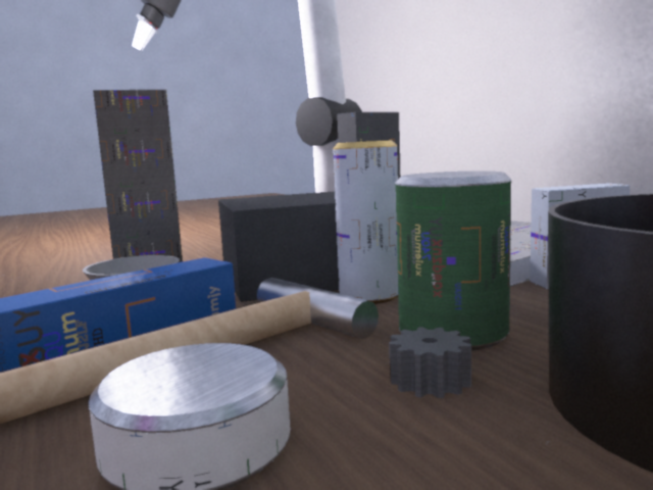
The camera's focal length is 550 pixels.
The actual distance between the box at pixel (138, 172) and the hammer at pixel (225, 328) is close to 304 millimeters.
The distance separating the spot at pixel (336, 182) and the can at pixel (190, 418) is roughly 282 millimeters.
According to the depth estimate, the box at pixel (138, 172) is 594 millimeters from the camera.
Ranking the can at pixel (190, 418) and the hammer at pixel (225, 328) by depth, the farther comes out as the hammer.
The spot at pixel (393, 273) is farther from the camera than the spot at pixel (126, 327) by 77 millimeters.
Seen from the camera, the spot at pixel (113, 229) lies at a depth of 594 millimeters.
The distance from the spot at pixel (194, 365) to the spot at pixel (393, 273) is 239 millimeters.
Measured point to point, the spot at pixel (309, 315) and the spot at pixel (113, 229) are 297 millimeters apart.
